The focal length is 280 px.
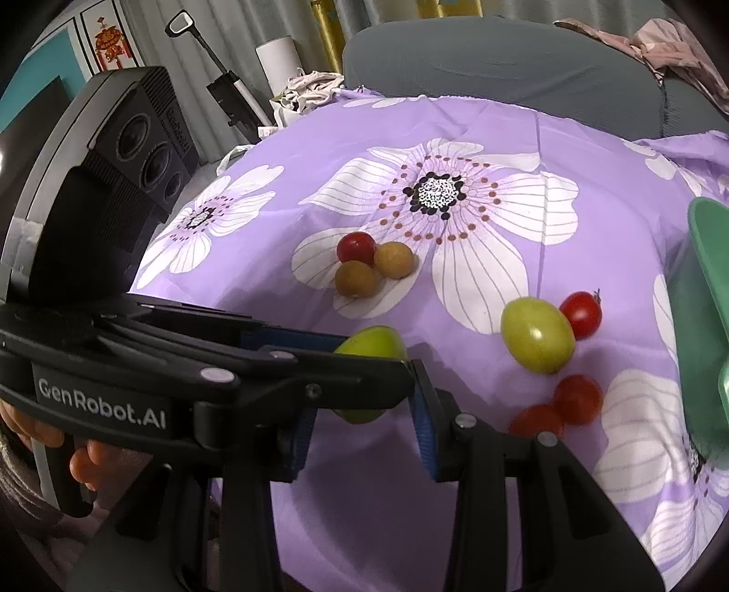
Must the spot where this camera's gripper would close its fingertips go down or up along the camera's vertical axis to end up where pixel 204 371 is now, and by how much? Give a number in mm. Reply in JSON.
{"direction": "up", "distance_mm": 21}

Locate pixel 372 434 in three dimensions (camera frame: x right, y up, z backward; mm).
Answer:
(3, -67, -127)

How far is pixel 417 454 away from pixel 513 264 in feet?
0.443

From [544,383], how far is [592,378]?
0.028 m

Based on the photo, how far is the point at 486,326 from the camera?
0.506 ft

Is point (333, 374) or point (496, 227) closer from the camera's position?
point (333, 374)

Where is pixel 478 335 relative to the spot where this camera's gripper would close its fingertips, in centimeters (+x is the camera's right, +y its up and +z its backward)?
(6.4, 1.5, -2.3)

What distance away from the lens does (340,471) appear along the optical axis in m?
0.116

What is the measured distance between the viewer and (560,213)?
0.547ft

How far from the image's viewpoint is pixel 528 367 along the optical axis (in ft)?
0.400

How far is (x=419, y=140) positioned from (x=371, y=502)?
346 mm

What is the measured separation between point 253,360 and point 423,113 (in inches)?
17.35

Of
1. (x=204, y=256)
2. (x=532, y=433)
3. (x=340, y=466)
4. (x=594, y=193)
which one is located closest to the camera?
(x=532, y=433)

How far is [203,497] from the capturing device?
45 mm

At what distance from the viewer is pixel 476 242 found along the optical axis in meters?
0.189

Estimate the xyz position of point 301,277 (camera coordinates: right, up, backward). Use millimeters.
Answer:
(-46, 15, -195)

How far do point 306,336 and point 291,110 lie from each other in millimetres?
731

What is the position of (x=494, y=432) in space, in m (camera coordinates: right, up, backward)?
(0.038, -0.040, -0.070)

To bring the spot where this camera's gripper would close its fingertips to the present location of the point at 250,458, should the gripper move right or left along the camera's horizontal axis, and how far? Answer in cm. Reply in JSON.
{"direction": "left", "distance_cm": 3.0}

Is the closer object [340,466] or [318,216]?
[340,466]

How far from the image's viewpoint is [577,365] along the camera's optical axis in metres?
0.120

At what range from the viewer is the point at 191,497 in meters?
0.043

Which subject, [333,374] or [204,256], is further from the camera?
[204,256]

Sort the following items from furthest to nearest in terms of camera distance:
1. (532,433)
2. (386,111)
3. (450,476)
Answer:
(386,111)
(532,433)
(450,476)

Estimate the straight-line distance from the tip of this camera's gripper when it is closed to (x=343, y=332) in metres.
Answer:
0.049

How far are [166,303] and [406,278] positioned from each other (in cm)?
14.8

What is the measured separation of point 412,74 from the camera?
1.547 feet
